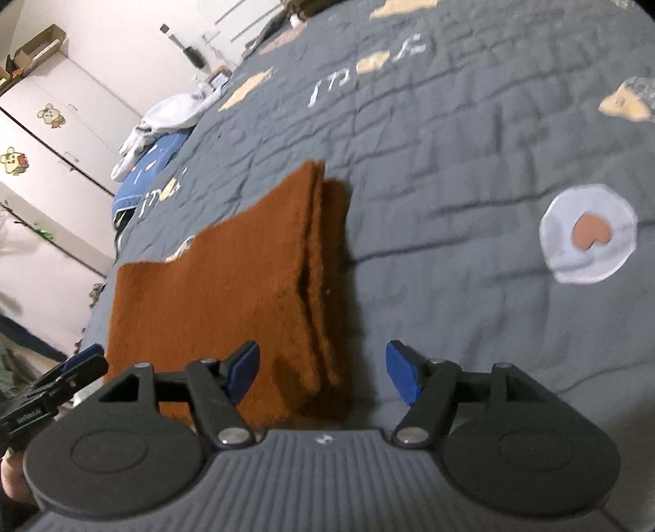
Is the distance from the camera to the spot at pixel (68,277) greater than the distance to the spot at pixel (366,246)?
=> yes
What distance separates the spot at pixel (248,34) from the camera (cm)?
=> about 129.3 cm
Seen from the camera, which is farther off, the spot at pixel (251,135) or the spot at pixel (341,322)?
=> the spot at pixel (251,135)
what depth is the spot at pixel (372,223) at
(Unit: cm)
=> about 21.5 cm
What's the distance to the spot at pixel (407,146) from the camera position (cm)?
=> about 24.0 cm
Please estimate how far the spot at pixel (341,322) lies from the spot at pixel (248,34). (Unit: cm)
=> about 183.6 cm
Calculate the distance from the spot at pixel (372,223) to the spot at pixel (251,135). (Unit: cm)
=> about 36.3 cm
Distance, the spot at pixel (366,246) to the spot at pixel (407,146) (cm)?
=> about 10.6 cm
